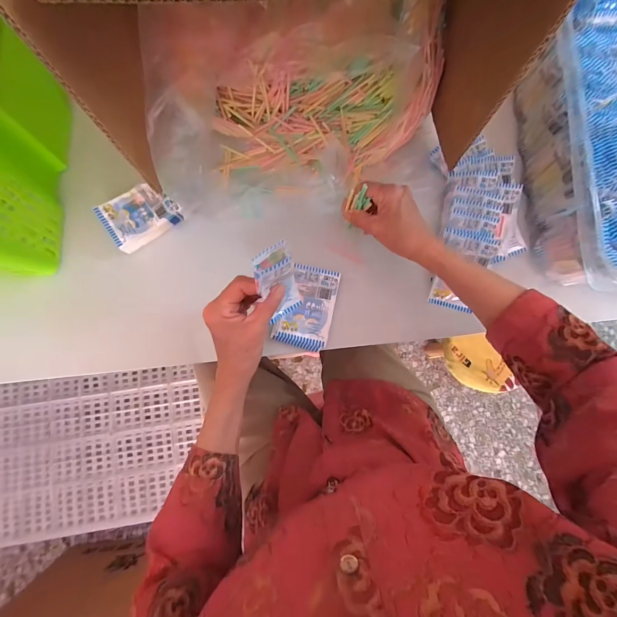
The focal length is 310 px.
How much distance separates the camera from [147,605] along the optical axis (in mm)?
266

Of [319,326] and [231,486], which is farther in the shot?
[319,326]

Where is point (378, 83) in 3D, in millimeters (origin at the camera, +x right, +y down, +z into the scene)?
(99, -319, 434)

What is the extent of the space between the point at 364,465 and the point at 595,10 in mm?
653

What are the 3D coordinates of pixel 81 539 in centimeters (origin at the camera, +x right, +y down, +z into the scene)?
(-69.8, 70.9, 94.0)

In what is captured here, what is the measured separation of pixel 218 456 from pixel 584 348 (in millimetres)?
371

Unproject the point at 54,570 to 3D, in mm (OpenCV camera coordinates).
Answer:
(-653, 675, 788)

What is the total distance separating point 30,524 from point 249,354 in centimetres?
77.7

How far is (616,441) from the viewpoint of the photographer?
0.226m

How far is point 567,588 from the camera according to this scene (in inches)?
6.77

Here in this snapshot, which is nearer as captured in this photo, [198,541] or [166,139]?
[198,541]

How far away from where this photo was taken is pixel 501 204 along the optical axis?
42.1 centimetres

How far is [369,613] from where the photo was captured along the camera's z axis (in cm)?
20.2

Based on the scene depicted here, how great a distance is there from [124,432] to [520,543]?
0.782 metres

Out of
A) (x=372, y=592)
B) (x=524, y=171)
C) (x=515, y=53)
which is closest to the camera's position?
(x=372, y=592)

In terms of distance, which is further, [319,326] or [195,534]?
[319,326]

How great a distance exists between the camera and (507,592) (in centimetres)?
18.8

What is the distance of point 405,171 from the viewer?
0.416m

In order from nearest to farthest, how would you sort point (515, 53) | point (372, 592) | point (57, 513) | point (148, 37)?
point (372, 592), point (515, 53), point (148, 37), point (57, 513)

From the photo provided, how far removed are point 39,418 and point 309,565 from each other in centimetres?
77.5

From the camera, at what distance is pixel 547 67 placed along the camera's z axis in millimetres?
413

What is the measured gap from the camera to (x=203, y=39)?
1.232 feet

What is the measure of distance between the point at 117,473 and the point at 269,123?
0.793 m
